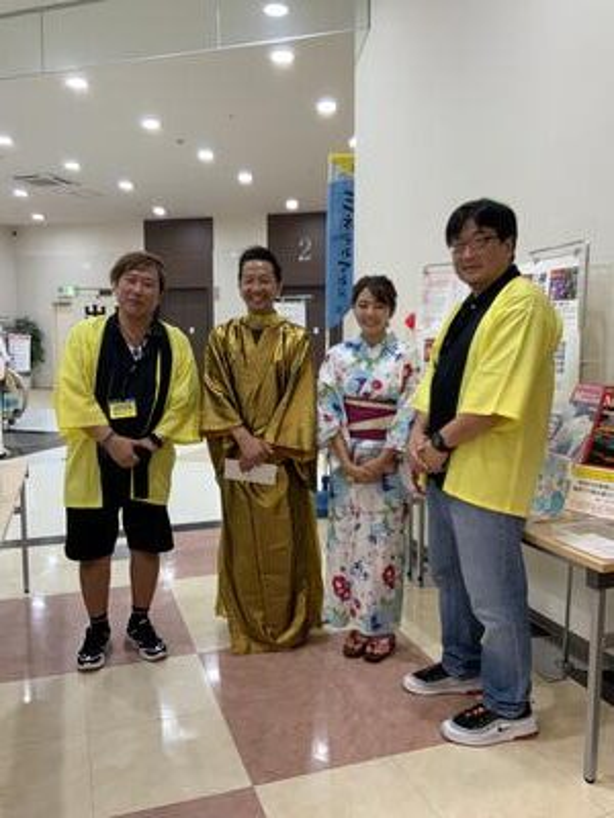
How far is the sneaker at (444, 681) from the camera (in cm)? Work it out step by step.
Edges: (402, 680), (479, 678)
Physical span across the line of sight: about 29.1 cm
Apparent span = sqrt((479 - 402)^2 + (680 - 678)^2) = 77 px
Focal length: about 690 px
Depth = focal length * physical span / apparent span = 690 * 29.1 / 77 = 260.8 cm
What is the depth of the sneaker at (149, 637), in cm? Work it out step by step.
Edges: (131, 614), (160, 660)
Physical span across the line of sight: about 23.3 cm
Apparent span = sqrt((160 - 131)^2 + (660 - 614)^2) = 54 px
Depth = focal length * physical span / apparent span = 690 * 23.3 / 54 = 297.7 cm
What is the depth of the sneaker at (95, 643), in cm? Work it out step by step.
Edges: (94, 621), (83, 672)
Physical span across the line of sight: about 21.6 cm
Apparent span = sqrt((94 - 83)^2 + (672 - 621)^2) = 52 px
Depth = focal length * physical span / apparent span = 690 * 21.6 / 52 = 286.6 cm
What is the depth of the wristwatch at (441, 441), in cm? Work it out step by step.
Edges: (432, 432), (447, 454)
Physical span across the line of sight: about 8.5 cm
Apparent span = sqrt((447 - 432)^2 + (454 - 432)^2) = 27 px
Depth = focal length * physical span / apparent span = 690 * 8.5 / 27 = 217.2 cm
